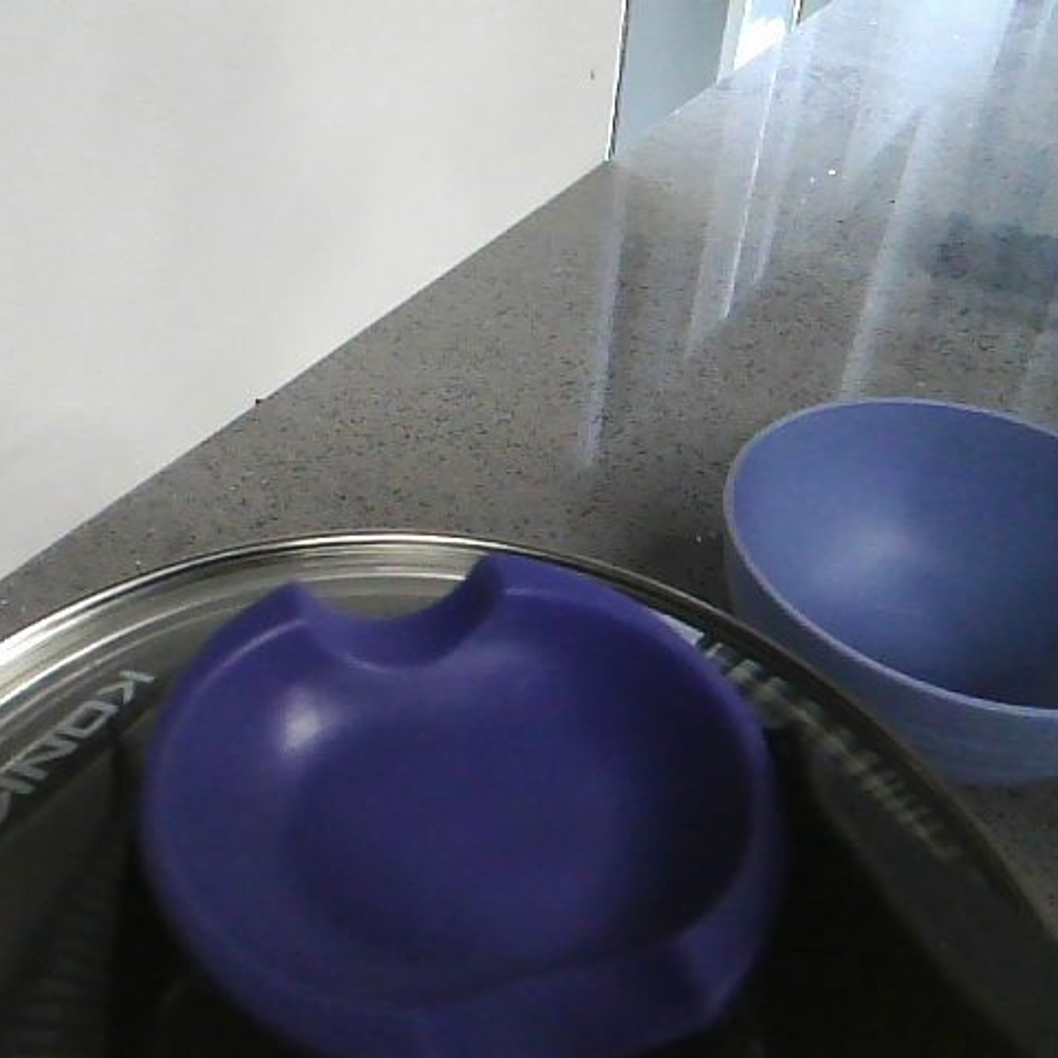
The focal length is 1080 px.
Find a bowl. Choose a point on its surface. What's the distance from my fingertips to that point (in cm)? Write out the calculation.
Where the fingertips would meet: at (469, 794), depth ≈ 11.6 cm
Bowl: at (474, 825), depth ≈ 10.7 cm
Ahead = object depth - fingertip depth = 10.7 - 11.6 = -0.9 cm
Right of the fingertips ≈ 0.1 cm
Down from the fingertips ≈ 0.0 cm
Distance = sqrt(ahead^2 + right^2 + down^2) = sqrt((-0.9)^2 + 0.1^2 + 0.0^2) = 0.9 cm
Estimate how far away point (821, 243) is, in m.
0.64
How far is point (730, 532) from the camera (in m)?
0.34
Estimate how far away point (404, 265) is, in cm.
56.5
